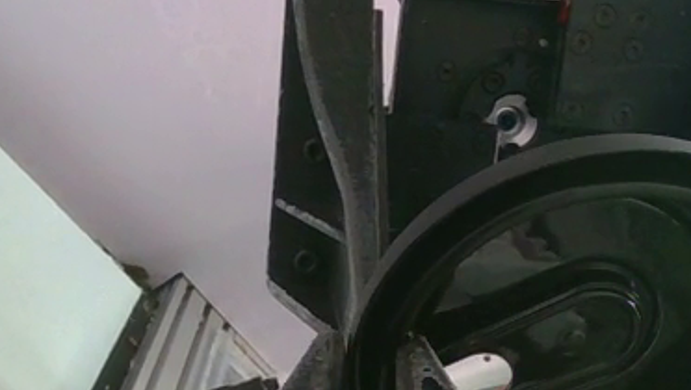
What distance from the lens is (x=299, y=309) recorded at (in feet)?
0.672

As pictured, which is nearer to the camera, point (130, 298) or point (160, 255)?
point (130, 298)

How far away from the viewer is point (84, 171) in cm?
82.9

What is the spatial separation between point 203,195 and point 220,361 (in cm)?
17.3

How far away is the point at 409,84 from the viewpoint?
9.12 inches

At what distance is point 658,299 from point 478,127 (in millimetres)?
91

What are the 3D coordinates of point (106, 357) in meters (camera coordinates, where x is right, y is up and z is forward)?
(-0.205, -0.141, 0.686)

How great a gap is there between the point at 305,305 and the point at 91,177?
0.677m

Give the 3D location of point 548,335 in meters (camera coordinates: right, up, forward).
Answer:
(0.037, -0.026, 0.144)

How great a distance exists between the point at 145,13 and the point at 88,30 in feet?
0.189

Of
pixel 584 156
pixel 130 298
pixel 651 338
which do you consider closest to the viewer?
pixel 584 156

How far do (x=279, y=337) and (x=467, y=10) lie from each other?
28.14 inches

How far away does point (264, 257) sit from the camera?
0.864 m

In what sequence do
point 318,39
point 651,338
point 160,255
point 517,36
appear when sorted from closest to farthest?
point 651,338 → point 318,39 → point 517,36 → point 160,255

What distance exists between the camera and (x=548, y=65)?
0.762 feet

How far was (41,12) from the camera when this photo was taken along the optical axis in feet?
2.515

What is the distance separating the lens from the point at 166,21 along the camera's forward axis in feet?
2.515

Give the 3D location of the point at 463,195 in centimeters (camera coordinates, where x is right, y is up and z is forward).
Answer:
(1.9, 0.0, 12.7)

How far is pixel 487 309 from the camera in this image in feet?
0.465

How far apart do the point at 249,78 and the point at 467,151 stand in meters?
0.589

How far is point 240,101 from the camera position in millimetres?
795

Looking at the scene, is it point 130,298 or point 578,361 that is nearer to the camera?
point 578,361

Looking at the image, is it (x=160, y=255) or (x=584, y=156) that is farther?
(x=160, y=255)
